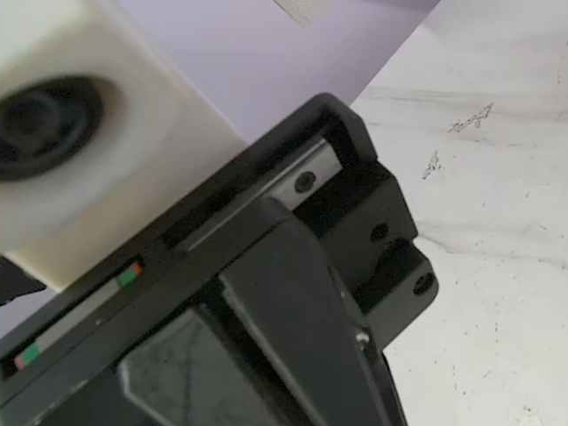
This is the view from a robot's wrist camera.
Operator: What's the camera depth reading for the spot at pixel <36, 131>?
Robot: 0.085 meters
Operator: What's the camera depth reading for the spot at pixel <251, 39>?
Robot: 0.661 meters
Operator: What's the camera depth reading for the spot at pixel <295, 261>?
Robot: 0.127 meters
